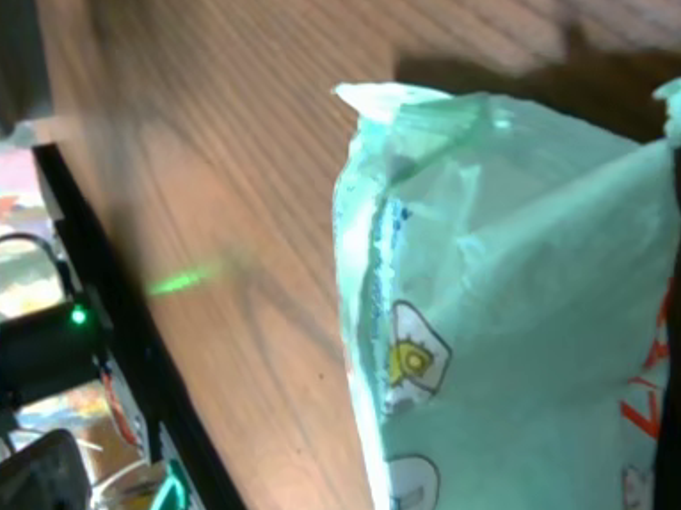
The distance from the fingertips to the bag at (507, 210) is 5.4 cm.
